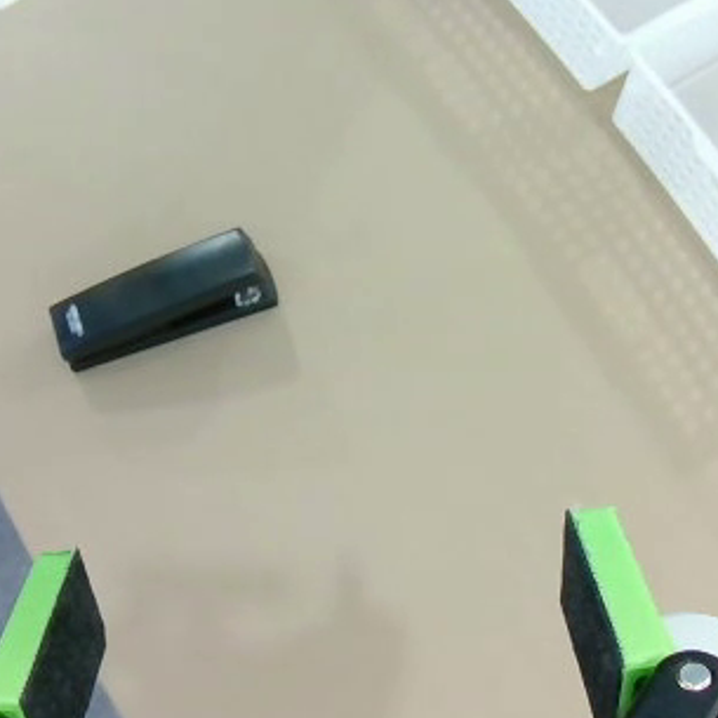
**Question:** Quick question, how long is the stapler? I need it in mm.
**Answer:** 115

